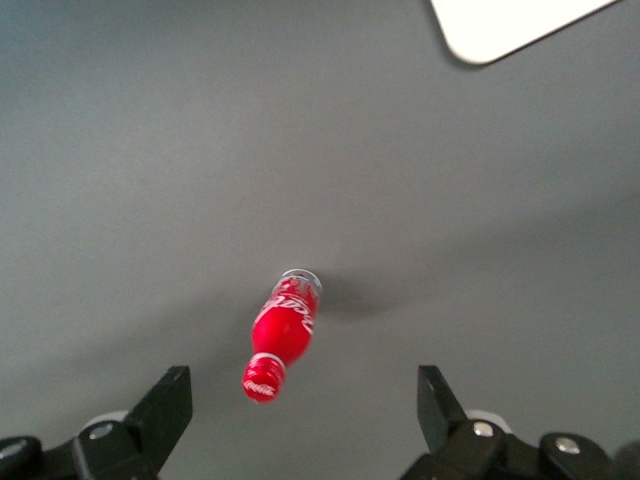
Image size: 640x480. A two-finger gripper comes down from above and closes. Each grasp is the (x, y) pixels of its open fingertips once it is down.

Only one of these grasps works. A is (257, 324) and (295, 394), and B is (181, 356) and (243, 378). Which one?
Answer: A

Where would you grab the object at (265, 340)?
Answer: [[240, 343], [304, 364]]

